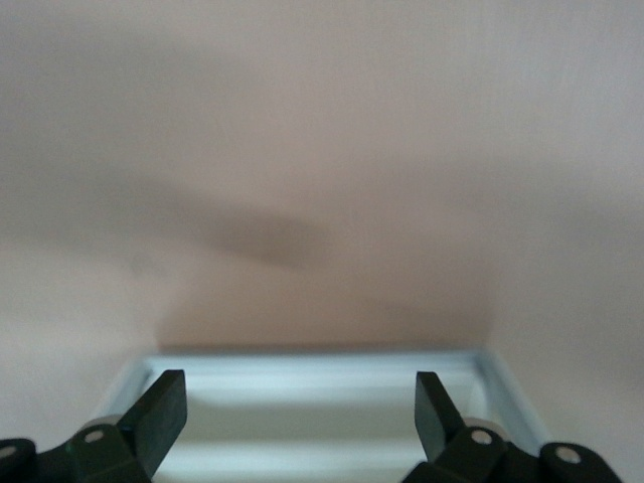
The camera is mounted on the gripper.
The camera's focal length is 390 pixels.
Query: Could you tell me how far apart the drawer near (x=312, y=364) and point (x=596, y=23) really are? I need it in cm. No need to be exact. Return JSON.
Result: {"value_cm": 28}
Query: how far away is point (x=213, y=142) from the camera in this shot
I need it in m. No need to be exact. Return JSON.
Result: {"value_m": 0.24}
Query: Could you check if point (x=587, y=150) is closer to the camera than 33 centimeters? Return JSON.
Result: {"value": true}
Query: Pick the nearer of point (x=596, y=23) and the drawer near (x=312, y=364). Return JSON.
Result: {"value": "point (x=596, y=23)"}
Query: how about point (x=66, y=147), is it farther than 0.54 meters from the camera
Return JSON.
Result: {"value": false}
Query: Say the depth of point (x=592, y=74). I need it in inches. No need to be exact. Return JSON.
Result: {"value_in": 9}
